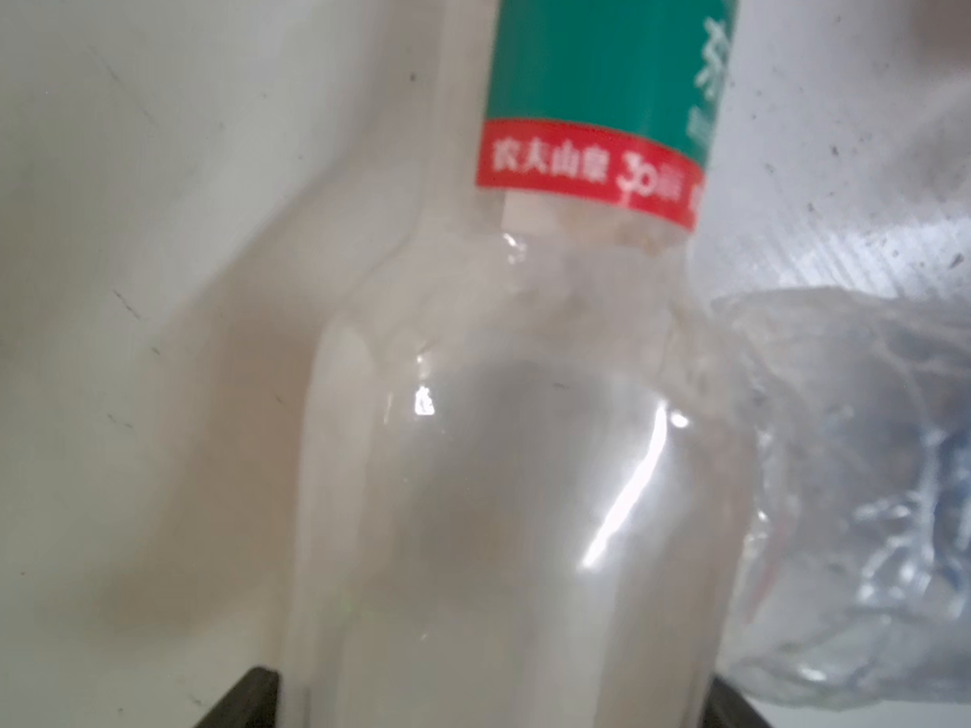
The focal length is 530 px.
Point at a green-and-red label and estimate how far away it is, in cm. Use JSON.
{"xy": [616, 17], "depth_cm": 6.1}
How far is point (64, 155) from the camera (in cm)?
10.2
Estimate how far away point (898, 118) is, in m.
0.106
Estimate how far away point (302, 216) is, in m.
0.106
